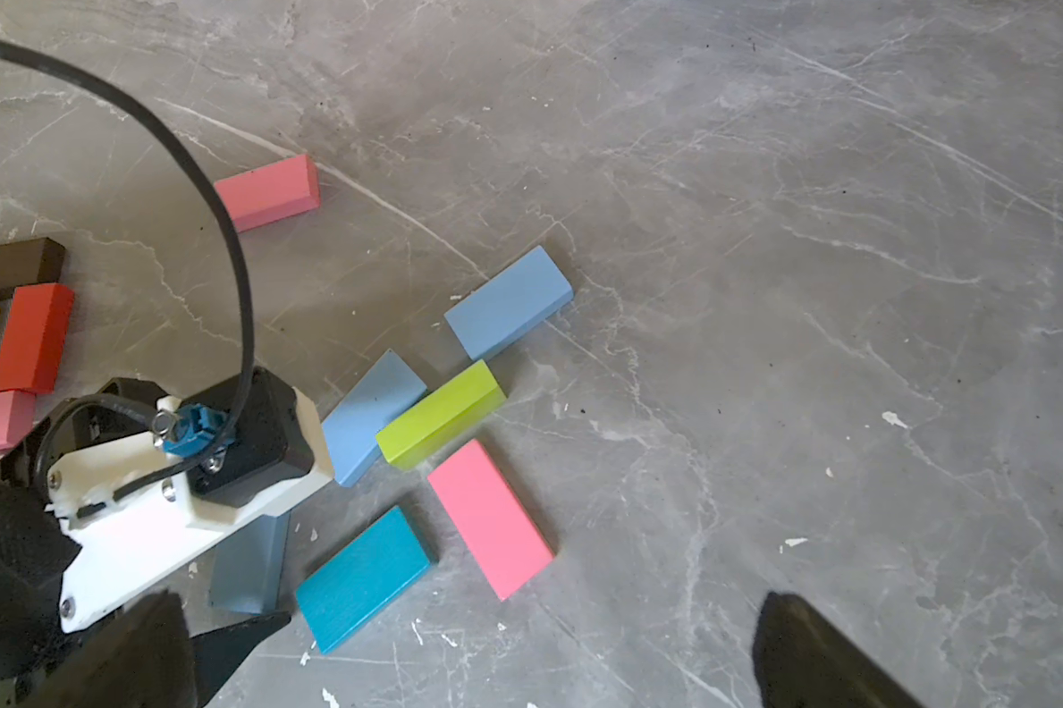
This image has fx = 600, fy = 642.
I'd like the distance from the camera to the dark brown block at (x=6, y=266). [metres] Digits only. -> 0.372
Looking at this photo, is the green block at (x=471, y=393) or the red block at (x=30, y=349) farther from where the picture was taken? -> red block
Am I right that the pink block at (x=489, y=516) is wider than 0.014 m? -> yes
